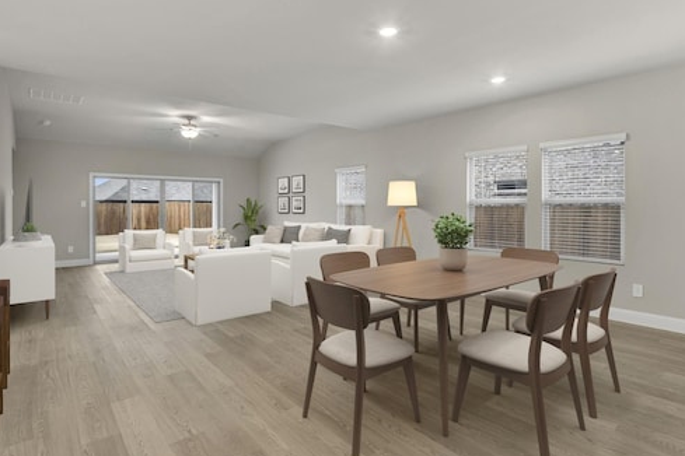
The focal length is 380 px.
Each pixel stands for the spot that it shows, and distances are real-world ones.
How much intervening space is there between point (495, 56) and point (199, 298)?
344 cm

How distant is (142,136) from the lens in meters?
7.32

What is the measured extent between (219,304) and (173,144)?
5447mm

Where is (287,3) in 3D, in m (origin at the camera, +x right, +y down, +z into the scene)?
(-0.34, -1.41, 2.32)

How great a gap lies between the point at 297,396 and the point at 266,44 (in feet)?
8.40

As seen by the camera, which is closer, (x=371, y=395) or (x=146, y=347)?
(x=371, y=395)

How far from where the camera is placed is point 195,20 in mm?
2516

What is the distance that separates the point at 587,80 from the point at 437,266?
105 inches

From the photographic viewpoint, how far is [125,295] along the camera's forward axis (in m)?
4.87

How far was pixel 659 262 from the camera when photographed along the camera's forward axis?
11.9 ft

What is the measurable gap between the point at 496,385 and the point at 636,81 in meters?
3.24

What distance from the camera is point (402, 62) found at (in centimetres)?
334

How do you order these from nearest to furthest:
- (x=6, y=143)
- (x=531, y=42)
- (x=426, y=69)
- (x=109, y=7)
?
(x=109, y=7) → (x=531, y=42) → (x=426, y=69) → (x=6, y=143)

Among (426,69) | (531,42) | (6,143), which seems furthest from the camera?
(6,143)

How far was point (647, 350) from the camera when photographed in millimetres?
3135

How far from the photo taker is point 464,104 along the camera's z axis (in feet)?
15.5

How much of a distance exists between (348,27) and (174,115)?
4410 mm

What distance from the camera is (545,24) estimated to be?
8.60 ft

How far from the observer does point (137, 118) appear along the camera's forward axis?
6.18m

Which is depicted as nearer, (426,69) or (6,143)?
(426,69)

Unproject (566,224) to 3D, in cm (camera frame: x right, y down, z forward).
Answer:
(243, -5, 421)

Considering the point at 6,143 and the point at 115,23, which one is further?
the point at 6,143

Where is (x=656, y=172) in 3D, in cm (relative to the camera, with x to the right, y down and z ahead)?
(291, -52, 359)
